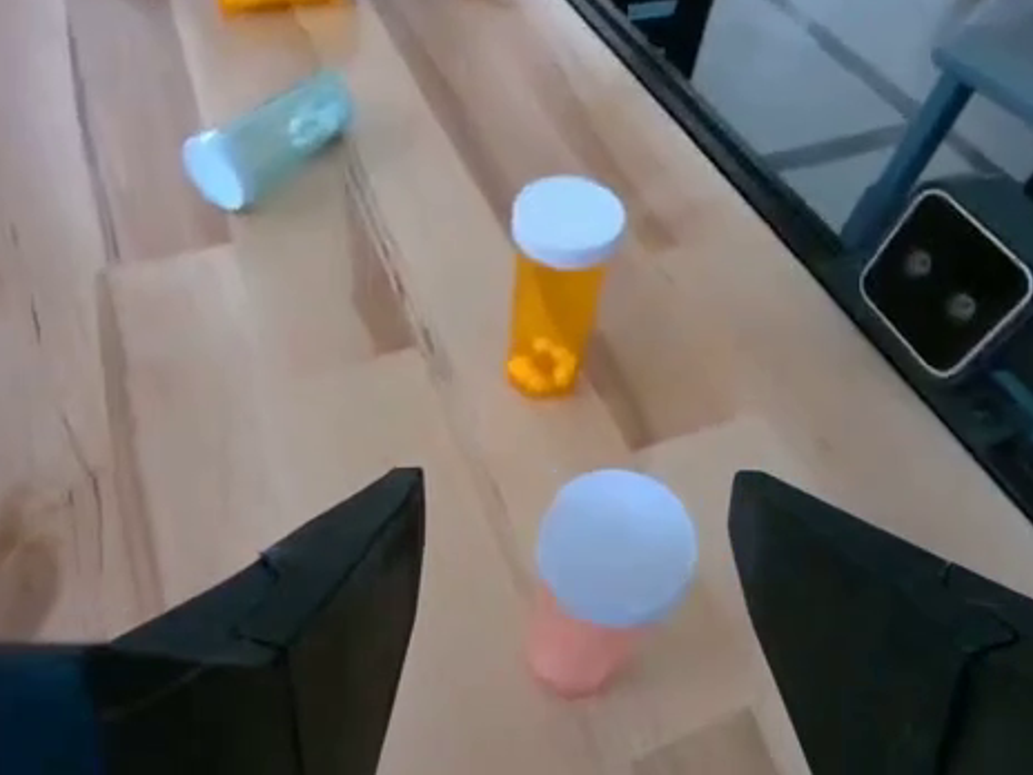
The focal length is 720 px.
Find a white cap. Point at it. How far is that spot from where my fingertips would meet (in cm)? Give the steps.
Where the fingertips would meet: pixel (592, 506), depth ~ 11.0 cm
White cap: pixel (568, 210), depth ~ 17.2 cm
Forward = object depth - fingertip depth = 17.2 - 11.0 = 6.2 cm
Right of the fingertips ~ 0.0 cm
Down from the fingertips ~ -5.9 cm
Distance = sqrt(forward**2 + right**2 + down**2) = sqrt(6.2**2 + 0.0**2 + (-5.9)**2) = 8.6 cm
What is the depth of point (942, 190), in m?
0.20
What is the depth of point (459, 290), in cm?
23.7
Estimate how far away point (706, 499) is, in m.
0.20
